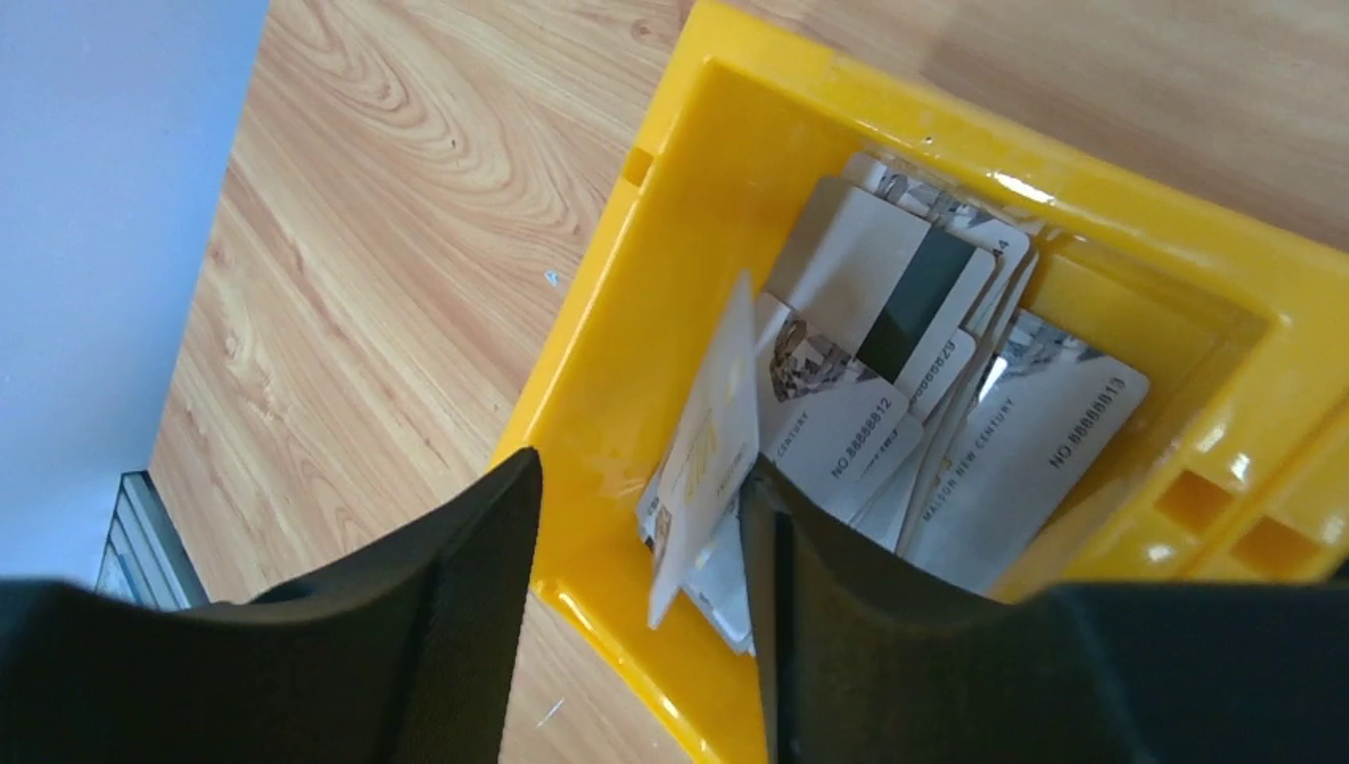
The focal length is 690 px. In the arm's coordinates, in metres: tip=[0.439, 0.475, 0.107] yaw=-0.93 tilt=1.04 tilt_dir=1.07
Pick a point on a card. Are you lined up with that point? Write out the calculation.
Card: at (1060, 397)
Spot straight below the gripper: (790, 450)
Offset right in the picture ≈ 0.074 m
Offset up in the picture ≈ 0.016 m
Picture right, in the arm's axes = (cos(yaw), sin(yaw)) = (cos(-0.93), sin(-0.93)) = (0.598, -0.802)
Picture up, in the arm's axes = (-sin(yaw), cos(yaw)) = (0.802, 0.598)
Move = offset right · picture right + offset up · picture up = 0.074 · (0.598, -0.802) + 0.016 · (0.802, 0.598) = (0.057, -0.050) m
Target = tip + move = (0.439, 0.475) + (0.057, -0.050) = (0.496, 0.425) m
Length of the move = √(0.057² + (-0.050)²) = 0.076 m
Lined up (within 0.02 m)? 0.076 ≥ 0.02, so no
